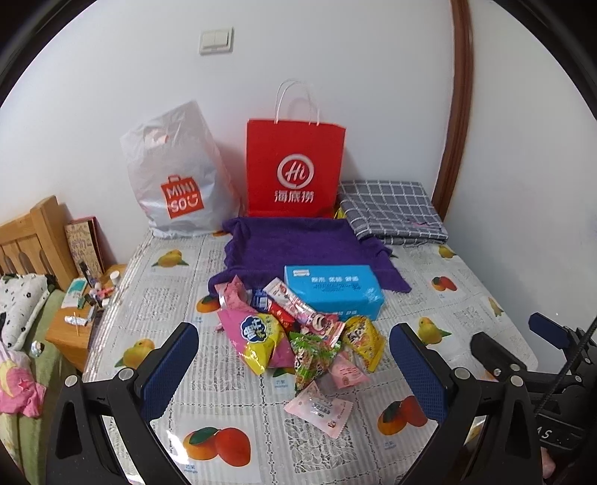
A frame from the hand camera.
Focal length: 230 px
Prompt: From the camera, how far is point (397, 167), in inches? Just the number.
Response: 26.3

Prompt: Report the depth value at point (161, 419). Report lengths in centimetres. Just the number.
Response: 20.2

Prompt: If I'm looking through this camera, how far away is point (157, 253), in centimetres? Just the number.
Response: 46.8

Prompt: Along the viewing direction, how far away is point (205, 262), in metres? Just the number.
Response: 0.459

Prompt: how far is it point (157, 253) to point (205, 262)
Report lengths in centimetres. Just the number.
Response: 13.4

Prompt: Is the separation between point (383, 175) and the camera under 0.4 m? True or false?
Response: false

